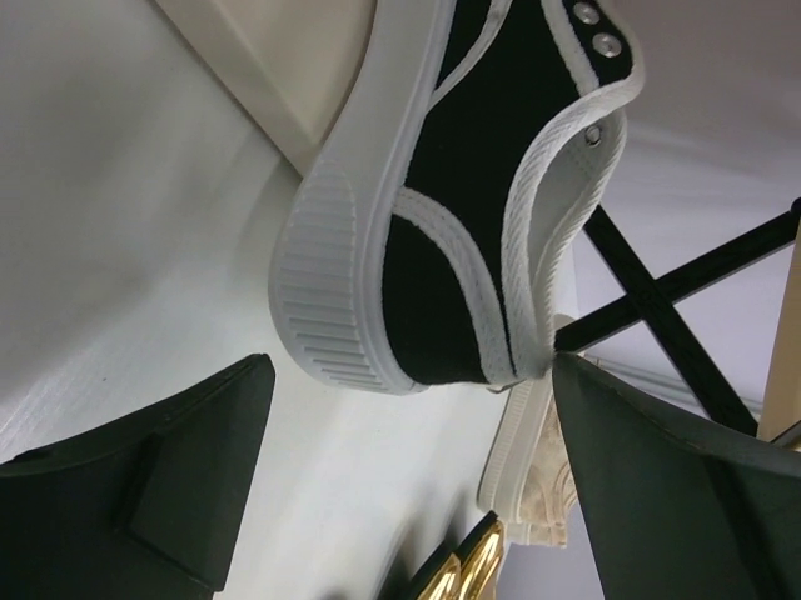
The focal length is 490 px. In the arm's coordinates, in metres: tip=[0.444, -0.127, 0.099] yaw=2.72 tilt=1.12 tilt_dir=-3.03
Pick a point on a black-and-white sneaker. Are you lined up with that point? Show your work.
Black-and-white sneaker: at (463, 168)
Where the gripper would land, going straight down: (410, 363)
Gap right in the image ≈ 0.015 m
Gap up in the image ≈ 0.057 m
Image right, in the arm's axes = (cos(yaw), sin(yaw)) = (cos(2.72), sin(2.72)) = (-0.912, 0.409)
Image up, in the arm's axes = (-sin(yaw), cos(yaw)) = (-0.409, -0.912)
Move = gap right × image right + gap up × image up = 0.015 × (-0.912, 0.409) + 0.057 × (-0.409, -0.912) = (-0.037, -0.046) m
Goal = tip + move = (0.444, -0.127) + (-0.037, -0.046) = (0.407, -0.173) m
Distance to move = √((-0.037)² + (-0.046)²) = 0.059 m
Lined up (within 0.02 m)? 0.059 ≥ 0.02, so no
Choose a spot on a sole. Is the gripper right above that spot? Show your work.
Sole: at (327, 311)
Where the gripper would land, going straight down: (410, 363)
Gap right in the image ≈ -0.010 m
Gap up in the image ≈ 0.017 m
Image right, in the arm's axes = (cos(yaw), sin(yaw)) = (cos(2.72), sin(2.72)) = (-0.912, 0.409)
Image up, in the arm's axes = (-sin(yaw), cos(yaw)) = (-0.409, -0.912)
Move = gap right × image right + gap up × image up = -0.010 × (-0.912, 0.409) + 0.017 × (-0.409, -0.912) = (0.002, -0.020) m
Goal = tip + move = (0.444, -0.127) + (0.002, -0.020) = (0.446, -0.147) m
Distance to move = √(0.002² + (-0.020)²) = 0.02010 m
Lined up (within 0.02 m)? 0.02010 ≥ 0.02, so no
